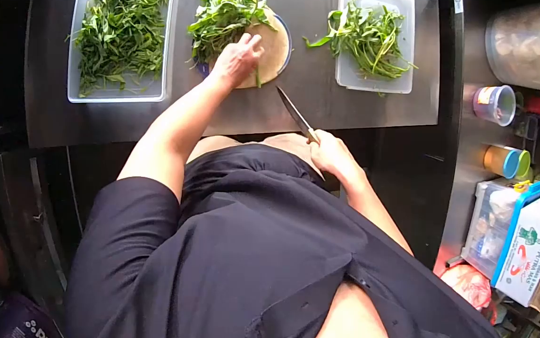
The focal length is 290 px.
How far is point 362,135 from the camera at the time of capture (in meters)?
1.639

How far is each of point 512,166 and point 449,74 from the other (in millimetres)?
490

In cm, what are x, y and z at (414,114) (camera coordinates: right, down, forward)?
(60.9, -22.3, 110.5)

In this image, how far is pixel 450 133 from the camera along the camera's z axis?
3.049 ft

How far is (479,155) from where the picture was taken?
94.8 centimetres

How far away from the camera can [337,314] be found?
0.208 m

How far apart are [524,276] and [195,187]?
3.742ft

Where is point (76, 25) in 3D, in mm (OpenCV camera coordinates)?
(-518, -343, 557)

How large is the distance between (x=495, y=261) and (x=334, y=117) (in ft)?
3.067

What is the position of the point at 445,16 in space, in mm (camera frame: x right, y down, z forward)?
(633, -553, 812)

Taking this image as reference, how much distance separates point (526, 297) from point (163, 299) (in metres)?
1.211

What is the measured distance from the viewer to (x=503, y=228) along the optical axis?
87.3cm

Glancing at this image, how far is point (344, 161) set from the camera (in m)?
0.557

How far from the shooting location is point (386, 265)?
28.0 centimetres

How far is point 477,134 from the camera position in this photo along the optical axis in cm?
93.1

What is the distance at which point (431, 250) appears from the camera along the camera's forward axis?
108.8cm
